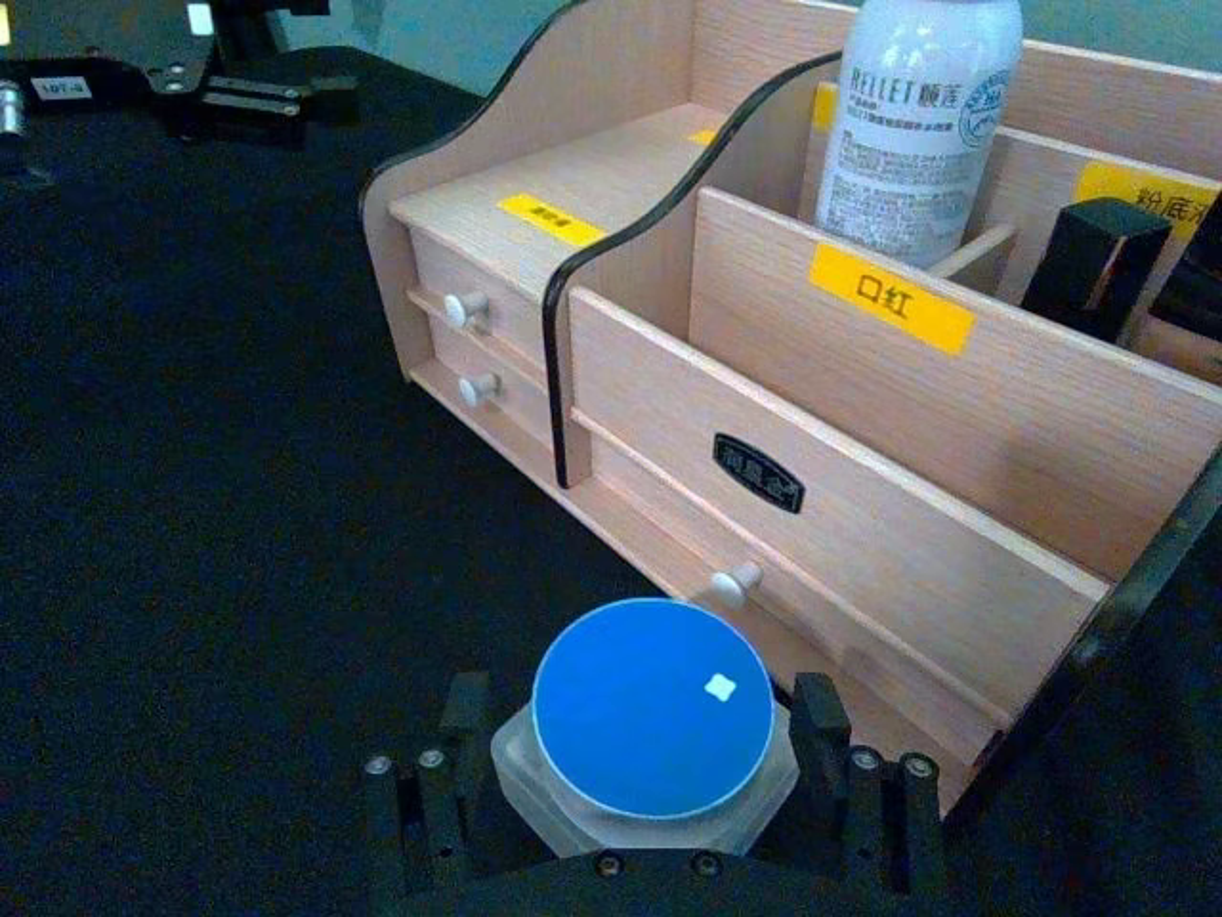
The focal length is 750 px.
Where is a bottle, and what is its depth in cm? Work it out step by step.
Location: (927, 71)
Edge pixels: (838, 94), (991, 140)
Apparent size = √((991 − 838)² + (140 − 94)²) = 160 px
Real size ≈ 4.3 cm
Distance = focal length × real size / apparent size = 750 × 4.3 / 160 = 20.2 cm
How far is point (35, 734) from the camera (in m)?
0.224
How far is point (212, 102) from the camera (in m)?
0.293
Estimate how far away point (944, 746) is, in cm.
20.2
